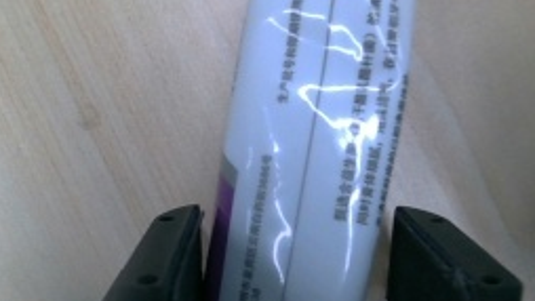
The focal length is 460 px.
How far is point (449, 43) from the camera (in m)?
0.113
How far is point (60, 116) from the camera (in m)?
0.115
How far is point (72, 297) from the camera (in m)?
0.116
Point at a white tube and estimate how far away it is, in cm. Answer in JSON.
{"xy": [323, 62], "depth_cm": 8.8}
